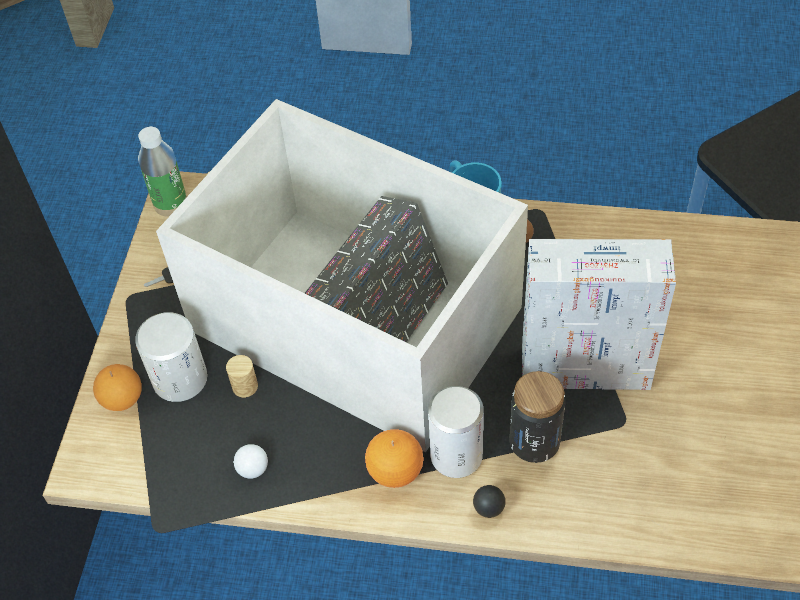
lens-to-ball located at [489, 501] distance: 4.7 ft
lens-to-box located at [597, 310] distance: 4.7 ft
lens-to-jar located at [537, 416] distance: 4.6 ft
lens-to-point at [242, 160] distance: 5.1 ft
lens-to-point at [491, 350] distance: 5.3 ft
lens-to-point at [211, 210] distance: 5.1 ft
